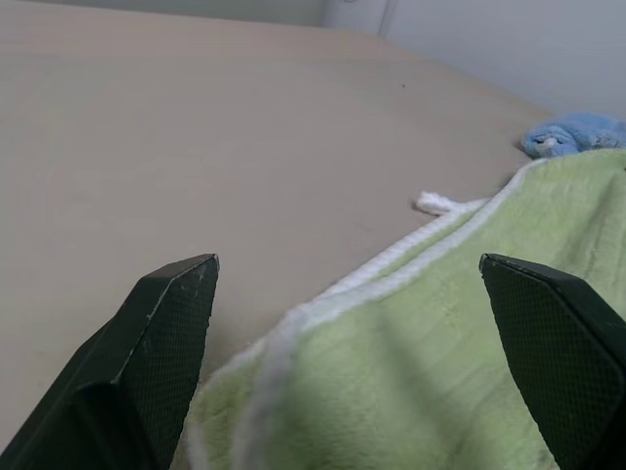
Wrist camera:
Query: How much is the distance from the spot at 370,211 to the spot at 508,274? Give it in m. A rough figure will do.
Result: 0.16 metres
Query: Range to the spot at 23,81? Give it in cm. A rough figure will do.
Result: 29 centimetres
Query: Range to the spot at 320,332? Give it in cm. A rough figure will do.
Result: 14 centimetres
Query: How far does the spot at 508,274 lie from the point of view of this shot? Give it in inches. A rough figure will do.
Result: 4 inches
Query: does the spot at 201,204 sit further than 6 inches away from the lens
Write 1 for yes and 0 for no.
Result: 1
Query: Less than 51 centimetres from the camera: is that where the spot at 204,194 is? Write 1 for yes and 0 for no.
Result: 1
